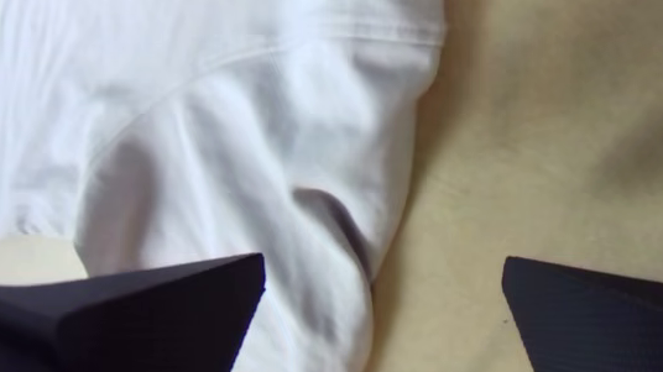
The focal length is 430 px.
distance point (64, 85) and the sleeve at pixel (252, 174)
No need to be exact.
14 cm or so.
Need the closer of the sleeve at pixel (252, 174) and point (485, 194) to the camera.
Point (485, 194) is in front.
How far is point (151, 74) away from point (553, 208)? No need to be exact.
Straight line: 17 cm.
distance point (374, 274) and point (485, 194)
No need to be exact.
Somewhere around 5 cm.
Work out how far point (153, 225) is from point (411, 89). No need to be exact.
About 14 cm, straight-line.
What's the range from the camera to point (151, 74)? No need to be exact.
Looks like 18 cm.
